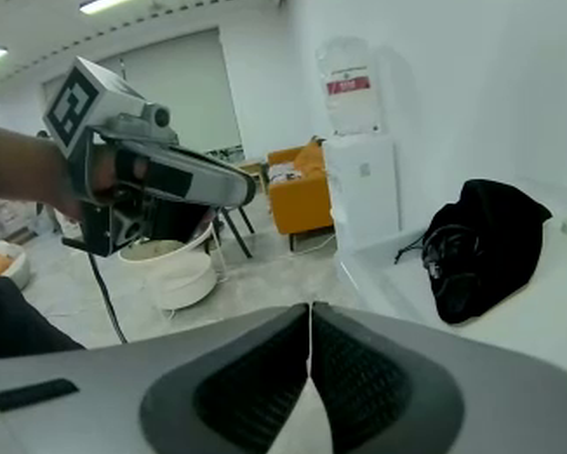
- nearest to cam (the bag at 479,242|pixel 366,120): The bag at 479,242
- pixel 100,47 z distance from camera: 3.2 m
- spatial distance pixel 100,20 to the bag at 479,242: 4.6 m
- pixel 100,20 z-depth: 2.6 m
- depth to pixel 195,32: 3.2 m
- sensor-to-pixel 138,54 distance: 3.4 m
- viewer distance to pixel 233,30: 3.1 m
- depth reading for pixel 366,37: 1.1 m
